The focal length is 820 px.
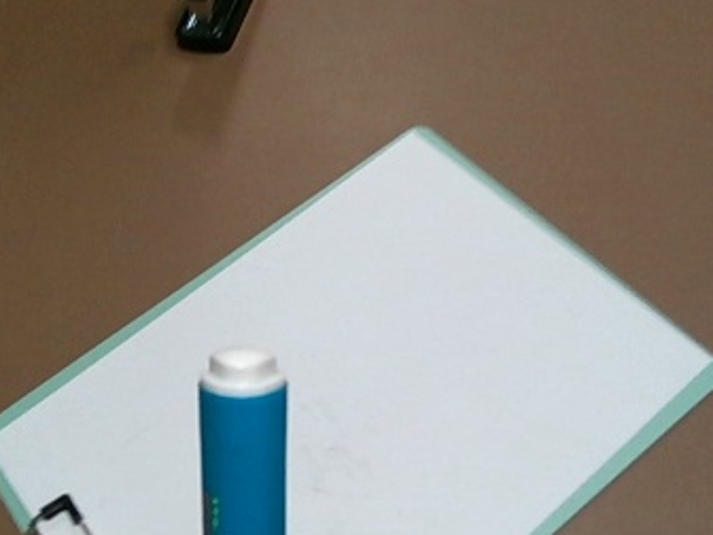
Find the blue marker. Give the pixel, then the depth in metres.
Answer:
(247,493), 0.150 metres

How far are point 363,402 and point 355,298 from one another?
61 millimetres

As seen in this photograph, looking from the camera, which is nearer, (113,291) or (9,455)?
(9,455)

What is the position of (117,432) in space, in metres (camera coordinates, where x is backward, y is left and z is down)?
(-0.401, 0.119, 0.082)

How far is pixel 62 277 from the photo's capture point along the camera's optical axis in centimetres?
46.0

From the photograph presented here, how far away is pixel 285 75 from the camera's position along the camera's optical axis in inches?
21.18

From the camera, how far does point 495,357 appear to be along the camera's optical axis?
16.16 inches

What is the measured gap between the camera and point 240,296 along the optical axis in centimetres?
44.2

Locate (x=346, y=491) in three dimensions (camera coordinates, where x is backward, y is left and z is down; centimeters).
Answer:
(-37.6, 0.5, 10.4)

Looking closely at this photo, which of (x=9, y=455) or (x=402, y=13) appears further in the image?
(x=402, y=13)

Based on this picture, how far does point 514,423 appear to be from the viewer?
390mm

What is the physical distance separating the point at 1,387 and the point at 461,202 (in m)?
0.270

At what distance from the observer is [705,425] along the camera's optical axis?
15.17 inches

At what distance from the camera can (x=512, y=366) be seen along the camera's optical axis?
0.407m

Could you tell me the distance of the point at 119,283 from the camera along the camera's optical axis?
0.454m

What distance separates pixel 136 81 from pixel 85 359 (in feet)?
0.689

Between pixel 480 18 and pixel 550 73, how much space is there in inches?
2.63

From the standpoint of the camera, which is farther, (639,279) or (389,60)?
(389,60)
